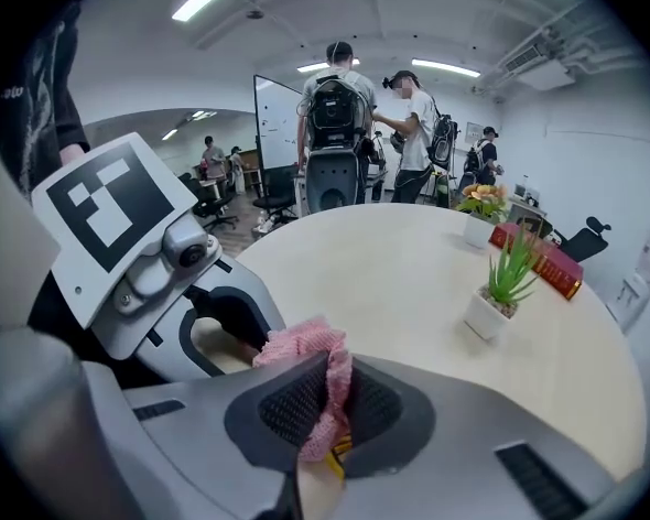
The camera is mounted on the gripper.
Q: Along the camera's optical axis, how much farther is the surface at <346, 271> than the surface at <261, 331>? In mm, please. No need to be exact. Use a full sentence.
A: The surface at <346, 271> is more remote from the camera than the surface at <261, 331> by 137 mm.
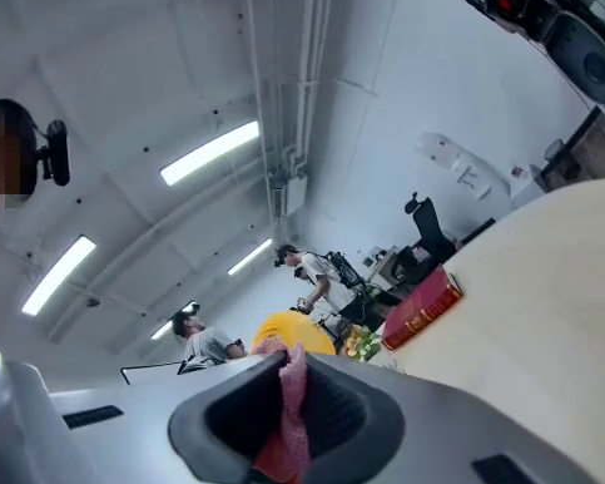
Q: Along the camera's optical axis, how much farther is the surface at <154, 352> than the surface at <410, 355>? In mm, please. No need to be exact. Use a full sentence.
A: The surface at <154, 352> is more remote from the camera than the surface at <410, 355> by 3240 mm.
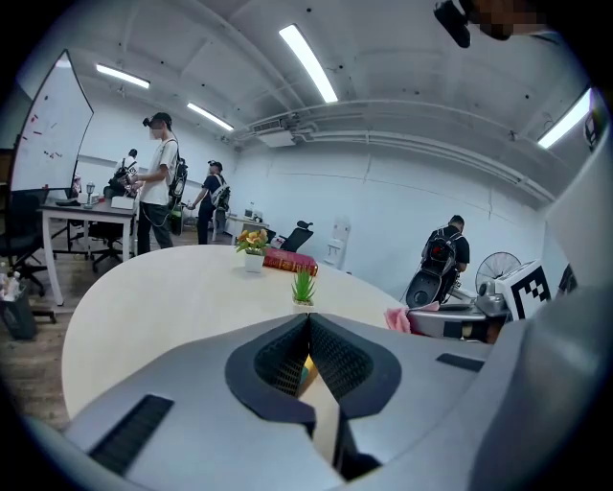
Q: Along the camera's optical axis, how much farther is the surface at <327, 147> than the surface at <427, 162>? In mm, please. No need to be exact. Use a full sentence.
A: The surface at <327, 147> is more remote from the camera than the surface at <427, 162> by 941 mm.
